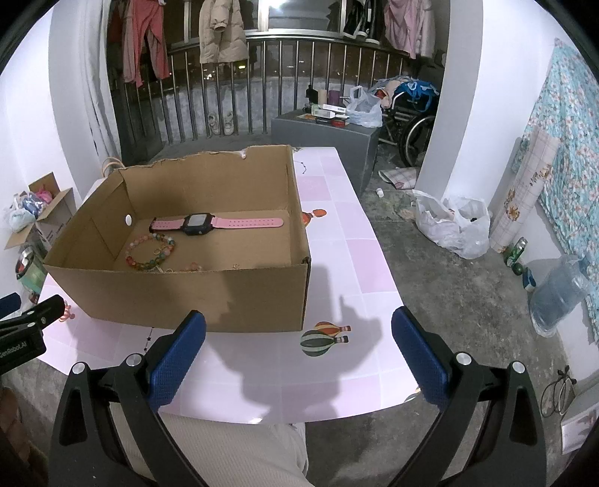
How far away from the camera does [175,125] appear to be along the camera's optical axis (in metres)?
1.890

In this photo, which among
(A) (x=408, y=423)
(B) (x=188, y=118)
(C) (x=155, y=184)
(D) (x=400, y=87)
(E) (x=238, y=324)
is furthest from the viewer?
(B) (x=188, y=118)

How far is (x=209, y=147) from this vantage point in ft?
5.990

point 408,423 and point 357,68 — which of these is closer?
point 408,423

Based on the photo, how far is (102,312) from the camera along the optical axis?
7.77 inches

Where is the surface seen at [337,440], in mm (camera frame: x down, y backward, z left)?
(544, -475, -115)

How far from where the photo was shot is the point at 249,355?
0.212 metres

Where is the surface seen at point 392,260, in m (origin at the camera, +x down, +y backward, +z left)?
(0.055, -0.955, -0.425)

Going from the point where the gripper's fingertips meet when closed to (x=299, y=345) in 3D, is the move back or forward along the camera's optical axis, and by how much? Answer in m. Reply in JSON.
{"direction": "forward", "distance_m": 0.091}

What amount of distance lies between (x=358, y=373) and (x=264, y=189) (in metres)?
0.284

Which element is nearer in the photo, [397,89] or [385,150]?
[397,89]

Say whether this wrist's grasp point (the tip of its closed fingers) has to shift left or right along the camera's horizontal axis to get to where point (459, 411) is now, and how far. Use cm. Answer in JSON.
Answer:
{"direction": "right", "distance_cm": 4.3}

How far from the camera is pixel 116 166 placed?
103.6 centimetres

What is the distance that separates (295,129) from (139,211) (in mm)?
972

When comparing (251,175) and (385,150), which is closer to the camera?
(251,175)

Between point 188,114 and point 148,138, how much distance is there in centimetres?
46.6

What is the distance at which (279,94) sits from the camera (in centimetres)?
184.0

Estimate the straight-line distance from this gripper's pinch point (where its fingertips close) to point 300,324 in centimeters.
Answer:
9.7

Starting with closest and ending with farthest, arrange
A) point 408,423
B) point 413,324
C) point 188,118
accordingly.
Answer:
point 413,324 < point 408,423 < point 188,118

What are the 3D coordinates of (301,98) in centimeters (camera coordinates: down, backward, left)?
(-143.5, -187.6, -4.4)

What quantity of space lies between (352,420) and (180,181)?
723mm

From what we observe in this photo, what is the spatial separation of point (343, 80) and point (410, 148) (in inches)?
39.30

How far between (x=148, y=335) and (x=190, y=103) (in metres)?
2.333

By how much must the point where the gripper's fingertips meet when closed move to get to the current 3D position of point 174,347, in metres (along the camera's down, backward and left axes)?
(0.000, 0.058, 0.046)

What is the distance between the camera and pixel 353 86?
1774 mm

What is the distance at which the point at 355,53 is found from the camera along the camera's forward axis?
151.5 centimetres

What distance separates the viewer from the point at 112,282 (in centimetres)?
15.0
